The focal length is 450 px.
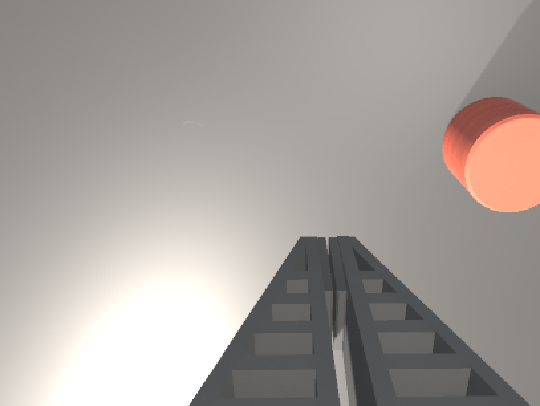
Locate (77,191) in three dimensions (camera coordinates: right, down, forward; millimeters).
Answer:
(-74, -5, 178)

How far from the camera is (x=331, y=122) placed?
162mm

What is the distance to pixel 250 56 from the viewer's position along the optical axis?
0.152m

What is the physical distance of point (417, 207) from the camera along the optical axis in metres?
0.176

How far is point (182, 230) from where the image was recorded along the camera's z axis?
18.4 centimetres

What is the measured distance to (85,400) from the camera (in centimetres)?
22.9

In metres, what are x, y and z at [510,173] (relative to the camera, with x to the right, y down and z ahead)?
(0.079, -0.010, 0.142)

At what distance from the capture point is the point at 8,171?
0.573ft

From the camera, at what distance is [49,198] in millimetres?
179

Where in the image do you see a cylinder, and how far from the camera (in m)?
[506,154], 0.139 m

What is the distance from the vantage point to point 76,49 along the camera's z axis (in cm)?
15.3
